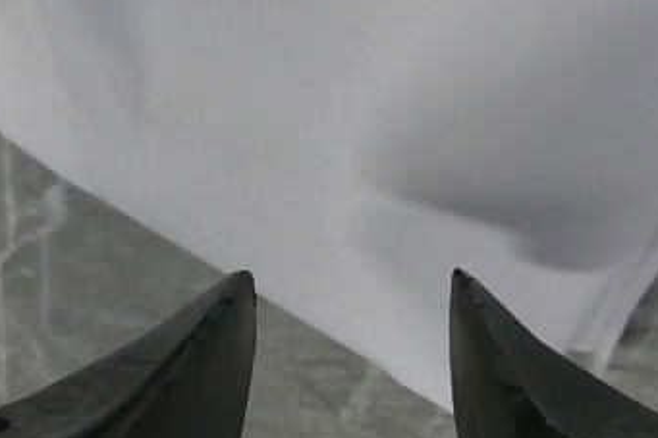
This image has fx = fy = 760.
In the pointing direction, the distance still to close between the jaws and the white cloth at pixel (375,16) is 68 millimetres.
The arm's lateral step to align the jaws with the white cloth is 5 millimetres to the right.
